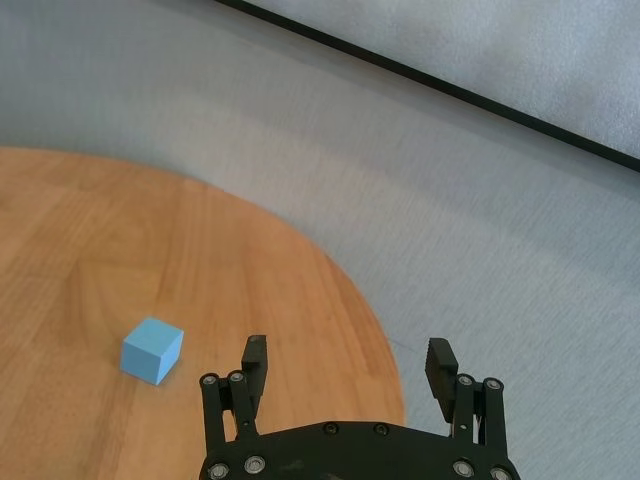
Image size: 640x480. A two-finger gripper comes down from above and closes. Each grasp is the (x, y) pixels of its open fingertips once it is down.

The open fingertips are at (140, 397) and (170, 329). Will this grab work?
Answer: Yes

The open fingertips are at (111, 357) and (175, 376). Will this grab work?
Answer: Yes

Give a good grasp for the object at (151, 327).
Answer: [[119, 343], [183, 372]]

